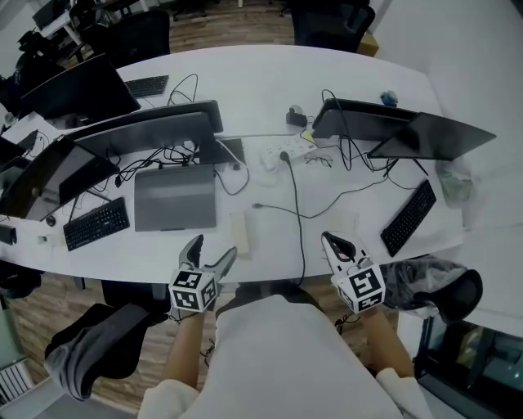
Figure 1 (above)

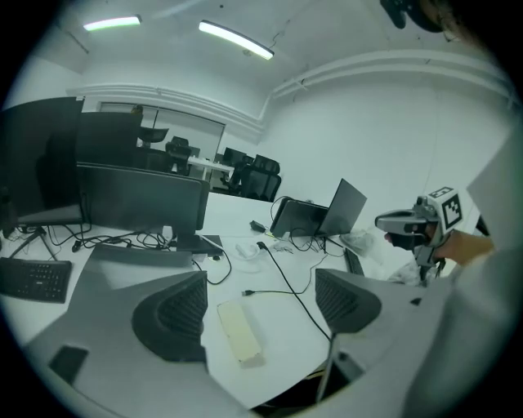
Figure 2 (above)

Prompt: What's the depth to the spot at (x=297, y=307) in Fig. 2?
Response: About 35.8 cm.

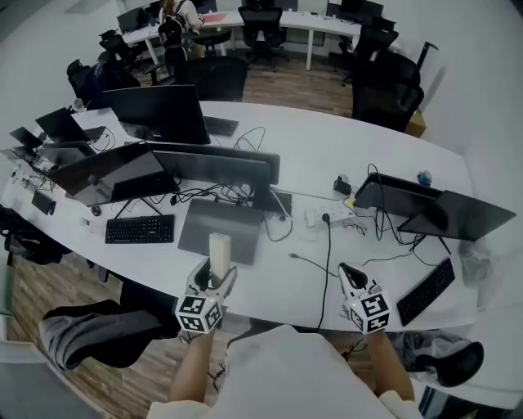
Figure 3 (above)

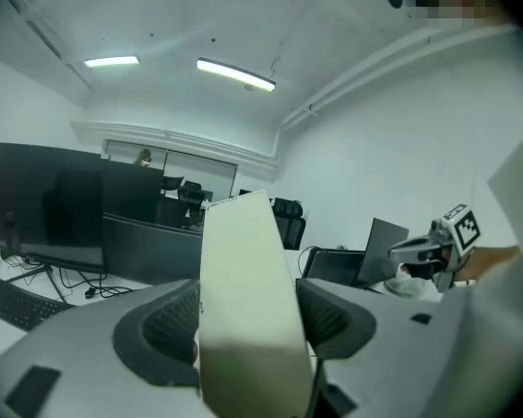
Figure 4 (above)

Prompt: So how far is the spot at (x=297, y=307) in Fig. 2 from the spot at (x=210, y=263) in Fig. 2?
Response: About 35.5 cm.

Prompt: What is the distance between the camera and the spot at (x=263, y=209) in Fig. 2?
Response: About 112.4 cm.

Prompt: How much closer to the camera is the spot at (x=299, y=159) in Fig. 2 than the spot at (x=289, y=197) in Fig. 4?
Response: 97.9 cm.

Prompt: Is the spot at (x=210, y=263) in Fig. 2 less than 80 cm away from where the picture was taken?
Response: Yes.

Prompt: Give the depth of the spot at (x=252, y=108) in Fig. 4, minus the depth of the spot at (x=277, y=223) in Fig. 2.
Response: 249.4 cm.

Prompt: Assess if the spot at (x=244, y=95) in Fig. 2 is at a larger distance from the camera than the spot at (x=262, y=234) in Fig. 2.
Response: Yes.

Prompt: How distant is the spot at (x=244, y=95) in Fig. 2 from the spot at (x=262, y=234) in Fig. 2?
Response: About 355.1 cm.

